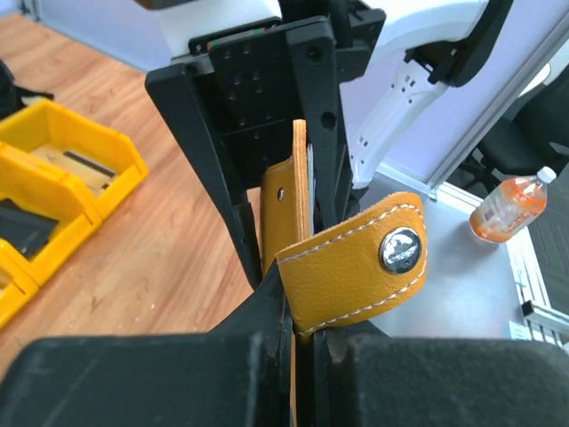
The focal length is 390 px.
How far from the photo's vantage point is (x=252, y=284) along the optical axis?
8.12 inches

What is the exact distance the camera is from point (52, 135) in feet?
2.07

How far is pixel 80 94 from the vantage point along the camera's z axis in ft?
2.43

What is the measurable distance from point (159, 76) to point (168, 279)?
0.42m

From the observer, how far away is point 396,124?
537mm

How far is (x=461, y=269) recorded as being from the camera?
777 millimetres

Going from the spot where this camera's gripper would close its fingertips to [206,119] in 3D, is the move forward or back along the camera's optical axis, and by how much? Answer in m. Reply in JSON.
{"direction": "forward", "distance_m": 0.044}

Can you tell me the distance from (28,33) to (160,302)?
659 mm

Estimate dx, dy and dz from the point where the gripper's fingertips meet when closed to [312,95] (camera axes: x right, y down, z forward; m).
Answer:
(0.005, -0.077, 0.035)

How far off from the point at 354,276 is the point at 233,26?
0.519 ft

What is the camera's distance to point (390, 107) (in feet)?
1.73

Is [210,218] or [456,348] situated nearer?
[456,348]

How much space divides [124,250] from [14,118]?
23.9 centimetres

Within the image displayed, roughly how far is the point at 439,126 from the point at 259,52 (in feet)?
2.46

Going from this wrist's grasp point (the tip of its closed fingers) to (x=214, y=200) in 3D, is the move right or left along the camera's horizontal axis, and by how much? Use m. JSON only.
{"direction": "left", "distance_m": 0.044}

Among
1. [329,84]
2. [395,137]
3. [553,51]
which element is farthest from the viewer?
[553,51]

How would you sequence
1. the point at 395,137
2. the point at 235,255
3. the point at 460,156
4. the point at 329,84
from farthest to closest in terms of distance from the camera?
the point at 460,156, the point at 235,255, the point at 395,137, the point at 329,84

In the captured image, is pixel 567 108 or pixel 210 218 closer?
pixel 210 218

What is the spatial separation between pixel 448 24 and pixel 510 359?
441mm

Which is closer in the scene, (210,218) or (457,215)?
(210,218)

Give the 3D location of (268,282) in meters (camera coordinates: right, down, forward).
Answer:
(-0.004, 0.020, 0.114)

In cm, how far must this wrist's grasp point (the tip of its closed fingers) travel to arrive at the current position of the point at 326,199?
5.5

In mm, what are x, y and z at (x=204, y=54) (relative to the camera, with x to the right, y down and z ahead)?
(-40, -79, 193)

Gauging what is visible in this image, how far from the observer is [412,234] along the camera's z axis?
0.08 m

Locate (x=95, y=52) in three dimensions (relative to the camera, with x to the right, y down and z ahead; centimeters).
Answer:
(-40.0, -34.1, 83.7)

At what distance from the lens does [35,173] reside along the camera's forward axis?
512 millimetres

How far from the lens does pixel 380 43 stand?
34.0 cm
